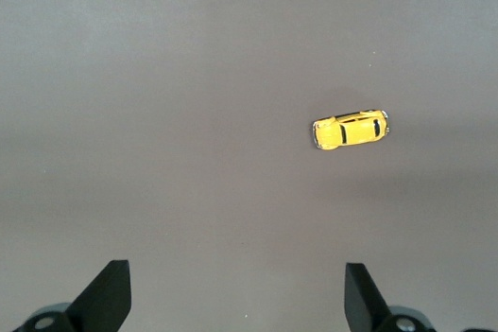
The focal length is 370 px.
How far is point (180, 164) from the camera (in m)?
0.588
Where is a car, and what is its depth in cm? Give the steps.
Position in the image: (350, 130)
Edge pixels: (314, 136), (387, 122)
Span in the image = sqrt((387 - 314)**2 + (136 - 122)**2) = 74 px
Actual span ~ 11.1 cm
Depth = focal length * actual span / span in the image = 370 * 11.1 / 74 = 55.5 cm
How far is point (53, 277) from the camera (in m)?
0.636
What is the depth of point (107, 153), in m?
0.586
